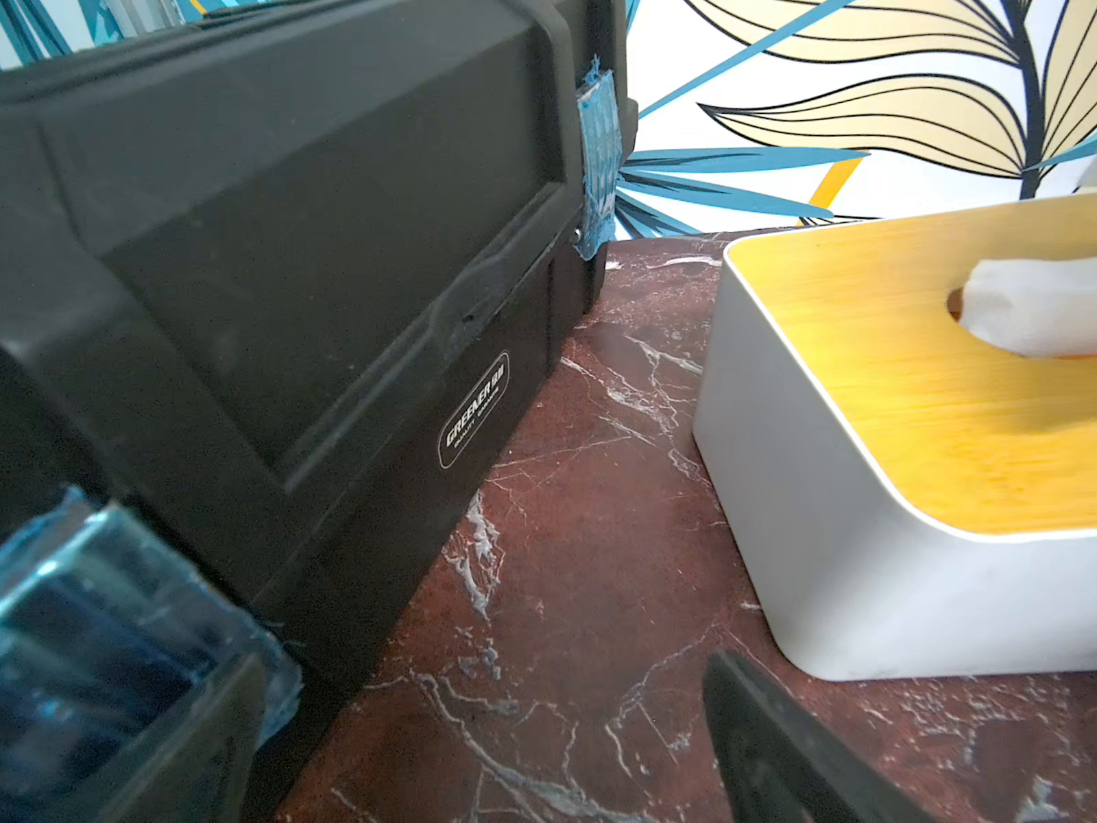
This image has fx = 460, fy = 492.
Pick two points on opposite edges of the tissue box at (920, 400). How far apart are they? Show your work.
Real span ≈ 15.1 cm
Opposite edges: (913, 218), (932, 675)
Span in the image = √((932 - 913)² + (675 - 218)²) = 457 px
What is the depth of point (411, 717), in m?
0.173
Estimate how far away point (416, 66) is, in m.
0.128
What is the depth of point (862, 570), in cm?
11.9
